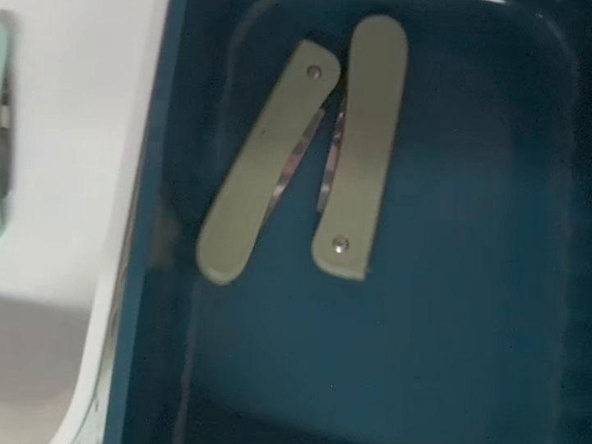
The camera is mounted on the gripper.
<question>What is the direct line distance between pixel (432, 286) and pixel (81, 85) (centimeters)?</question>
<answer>16.7</answer>
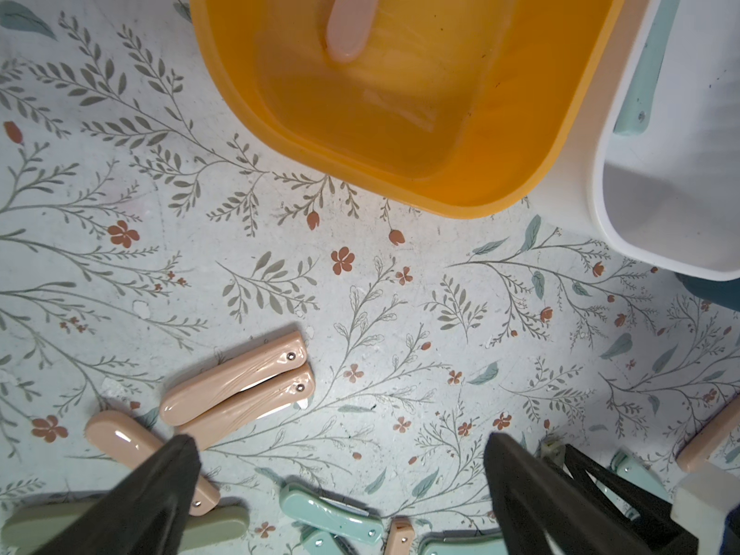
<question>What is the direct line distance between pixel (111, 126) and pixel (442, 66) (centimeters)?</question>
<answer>18.4</answer>
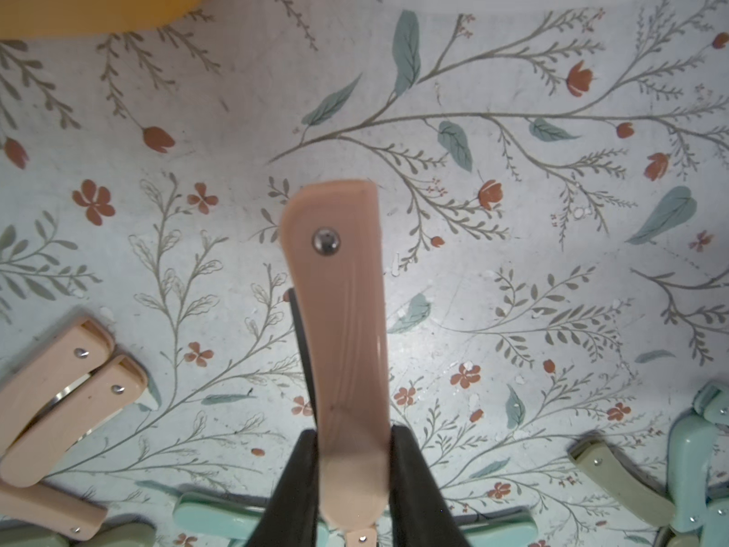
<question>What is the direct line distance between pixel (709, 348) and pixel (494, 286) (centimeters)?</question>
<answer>13.5</answer>
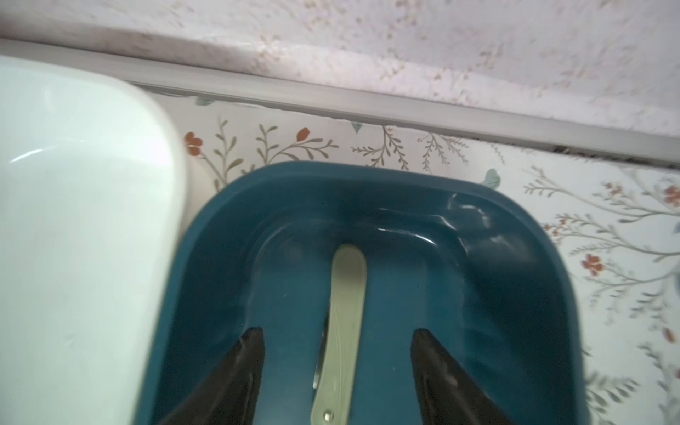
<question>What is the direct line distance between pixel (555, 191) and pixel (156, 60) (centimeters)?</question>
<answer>33.3</answer>
